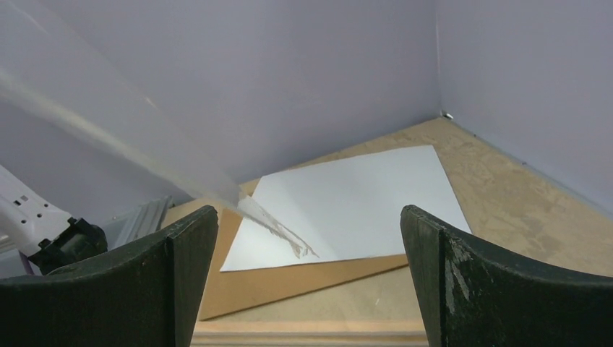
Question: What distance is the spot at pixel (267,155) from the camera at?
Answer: Relative to the camera, the spot at pixel (267,155) sits at a depth of 78.4cm.

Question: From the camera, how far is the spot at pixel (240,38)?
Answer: The depth at the spot at pixel (240,38) is 65.2cm.

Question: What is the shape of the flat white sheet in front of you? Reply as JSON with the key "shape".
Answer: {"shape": "rectangular"}

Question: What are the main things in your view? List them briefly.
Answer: Black gripper fingers, white sheet, brown surface, grey walls, blurry pale object

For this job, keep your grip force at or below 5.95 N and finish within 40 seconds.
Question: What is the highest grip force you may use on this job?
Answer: 5.95 N

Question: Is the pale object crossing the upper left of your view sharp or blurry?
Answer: Blurry

